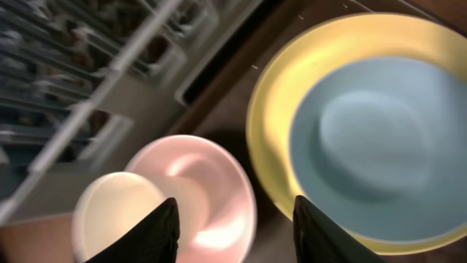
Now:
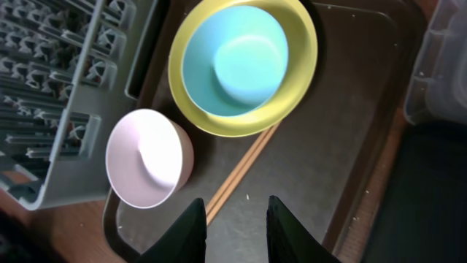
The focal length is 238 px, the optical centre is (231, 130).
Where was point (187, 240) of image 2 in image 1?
on the gripper
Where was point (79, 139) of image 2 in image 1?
[88, 137]
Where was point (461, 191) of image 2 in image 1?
out of view
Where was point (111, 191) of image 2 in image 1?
hidden
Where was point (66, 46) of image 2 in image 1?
out of view
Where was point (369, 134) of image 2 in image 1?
out of view
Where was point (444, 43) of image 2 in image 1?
out of view
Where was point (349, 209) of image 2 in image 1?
out of view
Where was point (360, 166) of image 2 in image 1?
out of view
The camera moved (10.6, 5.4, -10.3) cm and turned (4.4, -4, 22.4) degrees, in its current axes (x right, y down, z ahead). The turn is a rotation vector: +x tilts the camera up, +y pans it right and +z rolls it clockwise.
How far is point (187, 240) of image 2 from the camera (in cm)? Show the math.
Match in image 1: it moves with the camera, so can't triangulate
Depth by eye ≈ 6.3 cm
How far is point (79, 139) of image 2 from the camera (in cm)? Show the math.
Match in image 1: (88, 137)
Lens distortion: small
Corrected for the turn = (88, 137) rotated by (-4.4, 4, -22.4) degrees = (124, 204)
Parallax in y = 204 - 139 = 65 px
Pixels from centre = 204 - 130 = 74 px
Depth = (focal length * move down - pixels from centre * move ahead) / parallax = (238 * 5.4 - 74 * (-10.3)) / 65 = (1285.2 - (-762.2)) / 65 = 2047.4 / 65 = 31.5 cm
